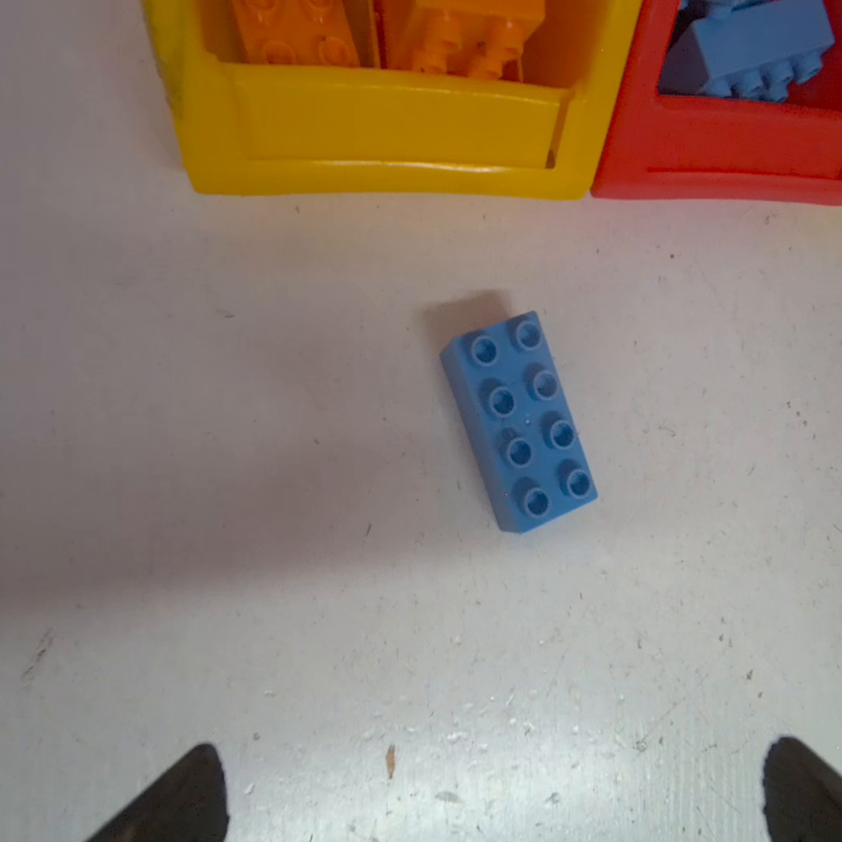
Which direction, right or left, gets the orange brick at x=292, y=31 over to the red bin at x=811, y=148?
right
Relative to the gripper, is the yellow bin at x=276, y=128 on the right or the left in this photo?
left
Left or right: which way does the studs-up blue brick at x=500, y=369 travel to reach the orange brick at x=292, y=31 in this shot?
left
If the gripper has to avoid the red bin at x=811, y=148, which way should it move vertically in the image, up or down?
down
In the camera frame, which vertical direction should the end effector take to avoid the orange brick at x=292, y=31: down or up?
down
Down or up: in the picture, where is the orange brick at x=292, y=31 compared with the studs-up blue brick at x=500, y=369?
up
